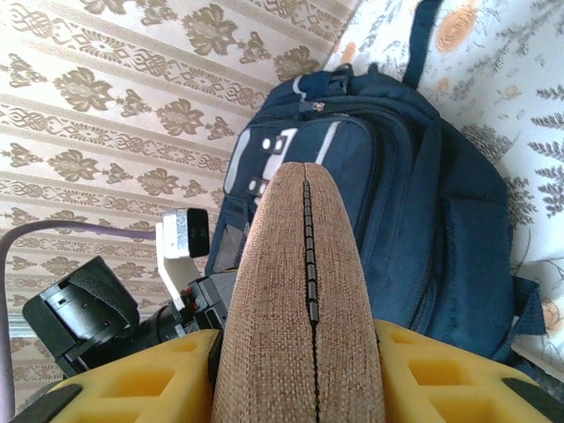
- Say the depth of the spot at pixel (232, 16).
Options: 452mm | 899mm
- 452mm
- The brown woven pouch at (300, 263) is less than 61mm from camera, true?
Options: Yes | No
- No
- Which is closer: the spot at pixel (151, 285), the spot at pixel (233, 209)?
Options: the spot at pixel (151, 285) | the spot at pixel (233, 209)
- the spot at pixel (233, 209)
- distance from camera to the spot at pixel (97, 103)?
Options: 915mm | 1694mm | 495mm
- 495mm
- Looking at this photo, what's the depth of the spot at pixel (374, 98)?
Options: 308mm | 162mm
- 308mm
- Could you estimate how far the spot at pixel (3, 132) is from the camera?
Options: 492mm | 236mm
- 492mm
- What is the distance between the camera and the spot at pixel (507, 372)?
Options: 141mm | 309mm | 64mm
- 64mm
